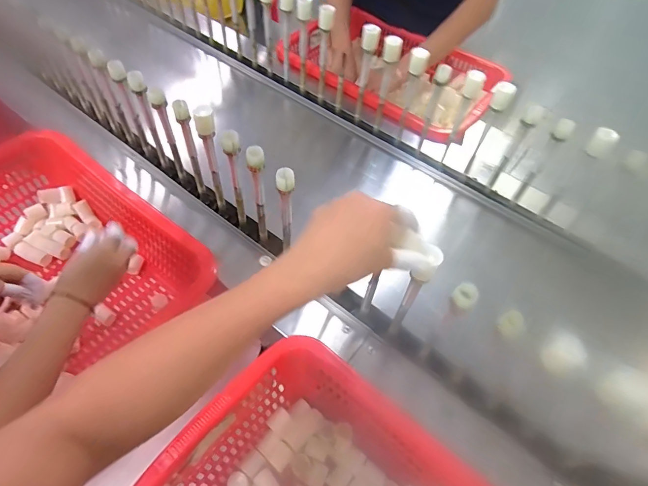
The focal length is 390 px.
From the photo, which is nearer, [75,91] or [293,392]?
[293,392]

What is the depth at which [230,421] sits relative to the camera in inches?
20.83

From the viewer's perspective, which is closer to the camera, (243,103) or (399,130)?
(399,130)

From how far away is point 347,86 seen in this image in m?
0.90

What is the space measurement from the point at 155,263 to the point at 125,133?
26.5 centimetres

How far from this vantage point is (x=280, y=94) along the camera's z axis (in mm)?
931

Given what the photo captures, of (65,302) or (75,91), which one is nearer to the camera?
(65,302)

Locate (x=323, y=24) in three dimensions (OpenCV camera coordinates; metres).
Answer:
(-0.001, -0.389, 0.701)

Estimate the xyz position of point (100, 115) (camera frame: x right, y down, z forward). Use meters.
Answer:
(-0.456, -0.260, 0.803)

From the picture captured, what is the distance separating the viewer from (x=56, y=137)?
0.79 metres

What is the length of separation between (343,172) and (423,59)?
299mm

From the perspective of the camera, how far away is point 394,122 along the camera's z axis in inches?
30.49

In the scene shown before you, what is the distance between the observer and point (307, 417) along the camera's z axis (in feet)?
2.08

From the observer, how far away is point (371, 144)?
32.54 inches

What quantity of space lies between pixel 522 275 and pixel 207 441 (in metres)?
0.62

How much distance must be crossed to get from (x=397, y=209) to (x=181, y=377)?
21.5cm

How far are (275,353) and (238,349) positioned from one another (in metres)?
0.24

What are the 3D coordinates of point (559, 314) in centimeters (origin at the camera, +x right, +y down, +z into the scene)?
(42.8, 13.1, 71.8)

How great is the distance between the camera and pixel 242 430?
0.58m

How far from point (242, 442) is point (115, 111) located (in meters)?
0.63

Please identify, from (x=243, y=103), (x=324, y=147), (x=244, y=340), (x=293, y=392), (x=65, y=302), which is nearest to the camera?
(x=244, y=340)

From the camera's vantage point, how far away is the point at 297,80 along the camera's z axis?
884mm

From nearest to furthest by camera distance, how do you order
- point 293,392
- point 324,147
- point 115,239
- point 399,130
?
point 115,239
point 293,392
point 399,130
point 324,147
